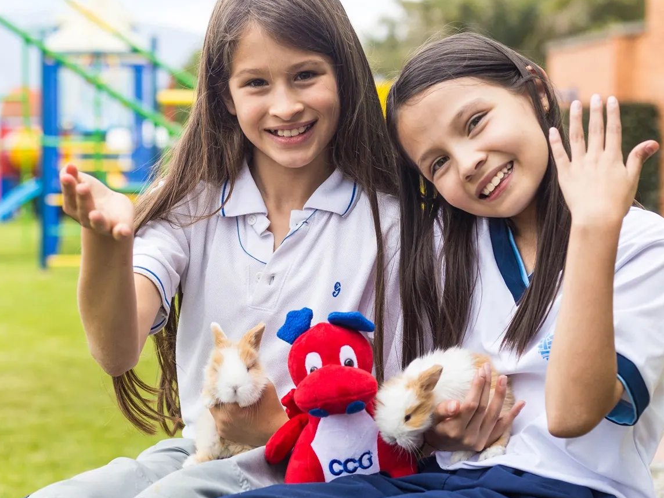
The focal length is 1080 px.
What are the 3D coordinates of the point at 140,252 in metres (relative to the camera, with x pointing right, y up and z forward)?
(-0.31, -0.01, 1.73)

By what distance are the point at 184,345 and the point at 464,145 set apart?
591 millimetres

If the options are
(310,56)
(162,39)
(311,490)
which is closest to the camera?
(311,490)

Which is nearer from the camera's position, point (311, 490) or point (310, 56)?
point (311, 490)

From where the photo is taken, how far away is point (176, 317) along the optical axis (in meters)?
1.91

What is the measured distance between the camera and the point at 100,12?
11.2m

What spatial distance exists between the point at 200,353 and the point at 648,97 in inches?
488

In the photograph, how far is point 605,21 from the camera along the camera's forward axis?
80.4 ft

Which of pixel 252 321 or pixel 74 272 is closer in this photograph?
pixel 252 321

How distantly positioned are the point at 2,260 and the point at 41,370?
6057 mm

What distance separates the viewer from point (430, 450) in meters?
1.58

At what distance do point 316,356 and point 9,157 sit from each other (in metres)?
16.4

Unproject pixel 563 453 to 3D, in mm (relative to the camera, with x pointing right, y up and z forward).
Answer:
(306, -270, 1444)

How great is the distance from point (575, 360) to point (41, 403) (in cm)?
346

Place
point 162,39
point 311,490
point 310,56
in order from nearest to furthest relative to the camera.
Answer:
point 311,490 → point 310,56 → point 162,39

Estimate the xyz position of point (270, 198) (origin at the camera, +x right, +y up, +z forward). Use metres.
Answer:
(-0.11, 0.09, 1.87)

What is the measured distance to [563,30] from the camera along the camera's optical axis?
75.7 ft

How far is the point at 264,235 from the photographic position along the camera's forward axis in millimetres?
1815

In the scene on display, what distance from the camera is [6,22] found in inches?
301

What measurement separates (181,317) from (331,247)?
0.93 ft

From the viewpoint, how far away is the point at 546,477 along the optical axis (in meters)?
1.43

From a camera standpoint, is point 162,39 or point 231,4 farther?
point 162,39

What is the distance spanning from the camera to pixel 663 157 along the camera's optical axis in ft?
42.3
